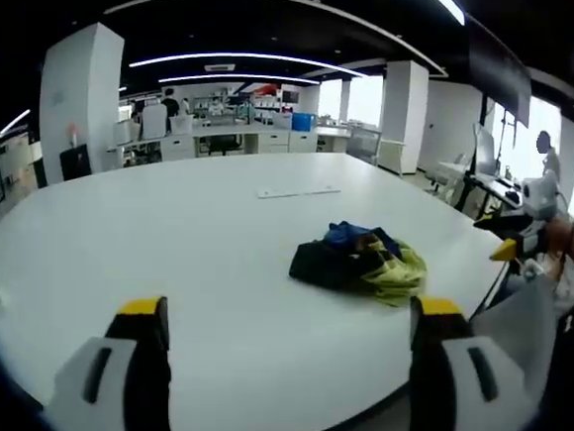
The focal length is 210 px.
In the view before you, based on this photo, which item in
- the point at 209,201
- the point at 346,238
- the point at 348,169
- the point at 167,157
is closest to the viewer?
the point at 346,238

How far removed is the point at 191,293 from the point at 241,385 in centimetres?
17.1

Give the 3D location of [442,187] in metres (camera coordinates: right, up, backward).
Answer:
(2.572, 0.444, -2.724)

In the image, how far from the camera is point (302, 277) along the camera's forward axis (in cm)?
34.6

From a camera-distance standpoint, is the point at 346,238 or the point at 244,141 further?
the point at 244,141

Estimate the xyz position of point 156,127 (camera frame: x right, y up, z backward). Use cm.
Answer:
(-150.0, 100.6, -190.8)

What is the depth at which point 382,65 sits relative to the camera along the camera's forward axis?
407.6cm

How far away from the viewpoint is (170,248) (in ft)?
1.27

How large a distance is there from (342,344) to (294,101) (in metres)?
5.94

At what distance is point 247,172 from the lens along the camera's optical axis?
0.85 meters

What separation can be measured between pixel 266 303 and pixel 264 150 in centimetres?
243.7

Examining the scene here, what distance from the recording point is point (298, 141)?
261.5 centimetres

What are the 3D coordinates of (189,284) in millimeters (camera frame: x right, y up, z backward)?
(-163, -117, -310)

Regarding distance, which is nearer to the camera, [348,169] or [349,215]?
[349,215]

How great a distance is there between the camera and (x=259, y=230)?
0.48 m

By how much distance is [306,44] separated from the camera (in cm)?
356.3

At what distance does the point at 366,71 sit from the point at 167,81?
628.4cm

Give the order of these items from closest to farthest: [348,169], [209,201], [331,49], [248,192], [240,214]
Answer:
1. [240,214]
2. [209,201]
3. [248,192]
4. [348,169]
5. [331,49]

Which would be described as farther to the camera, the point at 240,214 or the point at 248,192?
the point at 248,192

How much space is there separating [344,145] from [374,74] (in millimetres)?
3522

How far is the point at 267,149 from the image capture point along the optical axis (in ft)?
8.31

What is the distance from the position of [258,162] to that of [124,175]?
0.71m

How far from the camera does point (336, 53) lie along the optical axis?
13.109ft
